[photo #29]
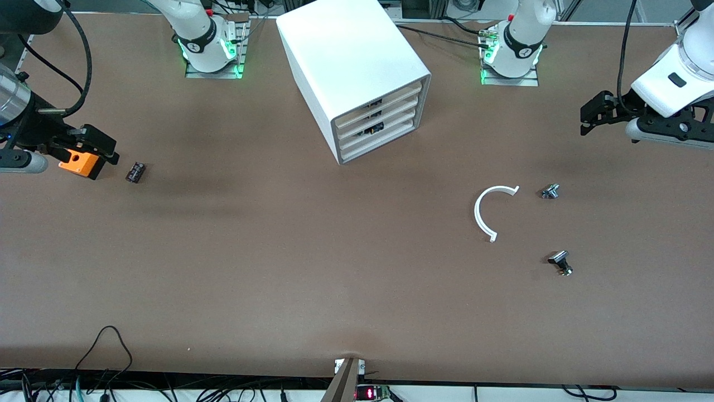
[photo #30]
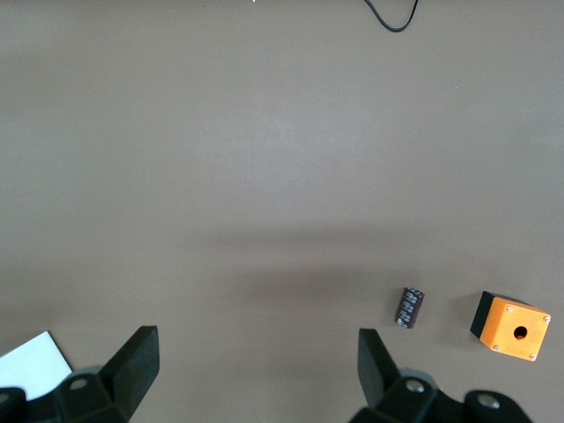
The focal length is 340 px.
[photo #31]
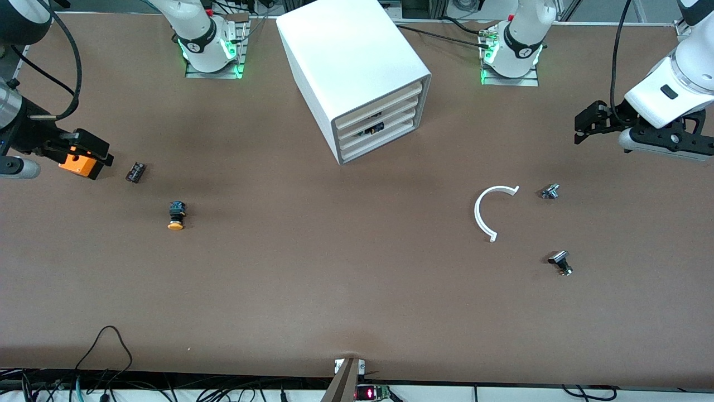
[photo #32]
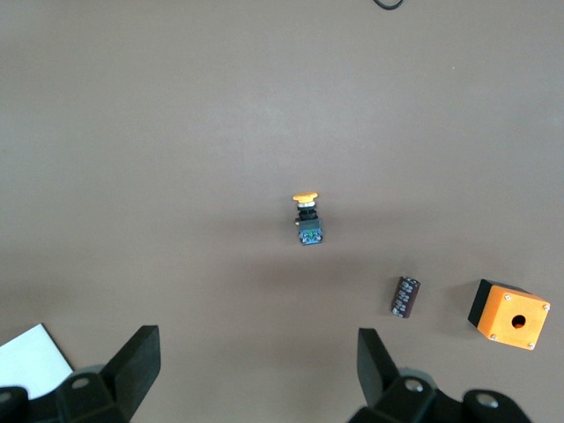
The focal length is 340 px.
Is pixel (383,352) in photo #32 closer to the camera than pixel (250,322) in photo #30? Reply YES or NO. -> YES
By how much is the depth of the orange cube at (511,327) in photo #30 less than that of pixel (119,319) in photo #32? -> 0.084 metres
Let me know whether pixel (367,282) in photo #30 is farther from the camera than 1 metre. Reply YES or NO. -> NO
